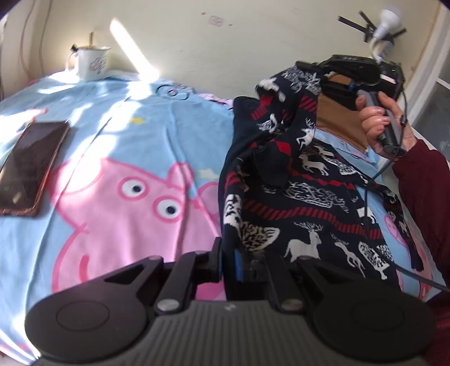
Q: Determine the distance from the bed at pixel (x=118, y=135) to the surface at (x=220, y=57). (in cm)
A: 37.8 cm
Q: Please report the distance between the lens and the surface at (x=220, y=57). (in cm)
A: 47.7 cm
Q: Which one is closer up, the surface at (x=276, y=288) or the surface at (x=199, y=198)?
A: the surface at (x=276, y=288)
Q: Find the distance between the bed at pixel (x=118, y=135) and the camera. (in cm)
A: 26.3 cm
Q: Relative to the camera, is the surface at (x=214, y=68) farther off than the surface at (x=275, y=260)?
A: yes
